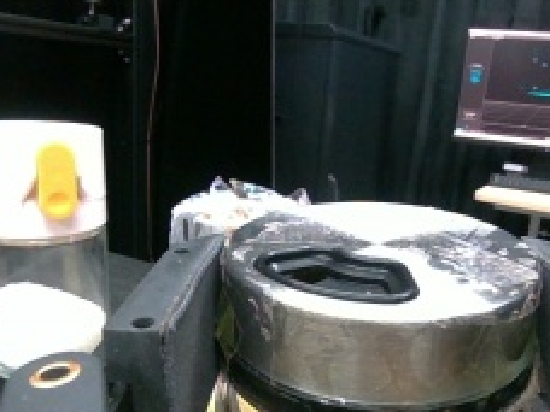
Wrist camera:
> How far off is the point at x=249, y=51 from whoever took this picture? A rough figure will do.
~144 centimeters
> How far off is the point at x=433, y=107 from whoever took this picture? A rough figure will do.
~205 centimeters
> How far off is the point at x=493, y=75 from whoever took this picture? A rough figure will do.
~165 centimeters
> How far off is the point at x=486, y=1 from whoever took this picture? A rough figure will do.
~189 centimeters
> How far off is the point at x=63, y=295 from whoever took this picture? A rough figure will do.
~26 centimeters
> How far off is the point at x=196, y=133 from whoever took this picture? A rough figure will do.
~158 centimeters
